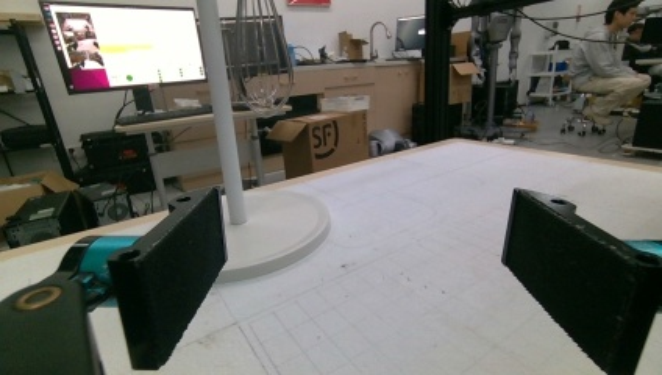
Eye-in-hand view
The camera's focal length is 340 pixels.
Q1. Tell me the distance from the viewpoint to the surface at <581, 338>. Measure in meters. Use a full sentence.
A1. From the lens, the surface at <581, 338> is about 0.071 m away.

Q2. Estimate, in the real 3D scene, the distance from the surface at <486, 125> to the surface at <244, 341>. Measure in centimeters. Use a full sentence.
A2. The surface at <244, 341> lies at a distance from the surface at <486, 125> of about 383.1 cm.

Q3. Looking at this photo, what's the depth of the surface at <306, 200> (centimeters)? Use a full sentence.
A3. The distance between the lens and the surface at <306, 200> is 44.7 cm.

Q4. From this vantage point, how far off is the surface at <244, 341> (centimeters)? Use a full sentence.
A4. Looking through the camera, the surface at <244, 341> is about 23.7 cm away.

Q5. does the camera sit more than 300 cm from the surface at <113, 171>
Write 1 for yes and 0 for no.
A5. 0

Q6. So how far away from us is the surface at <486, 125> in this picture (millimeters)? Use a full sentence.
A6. In camera coordinates, the surface at <486, 125> has a depth of 3582 mm.

